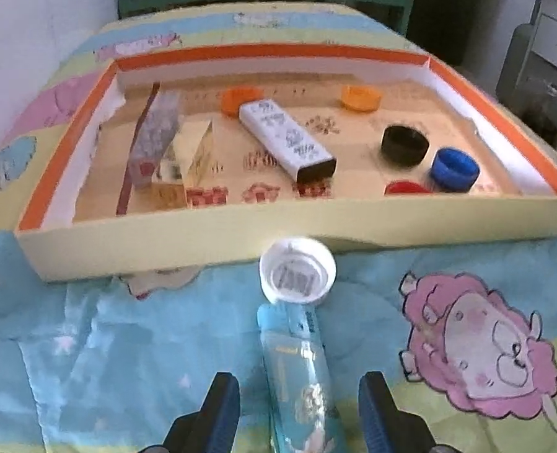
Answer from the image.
which one is more distant pixel (530, 71) or pixel (497, 250)
pixel (530, 71)
Is pixel (277, 196) or pixel (424, 439) the nearer one?
pixel (424, 439)
Could you estimate how far pixel (507, 144) is from the camera? (in cm) Roughly is fine. Write numbers in words.
twenty-four centimetres
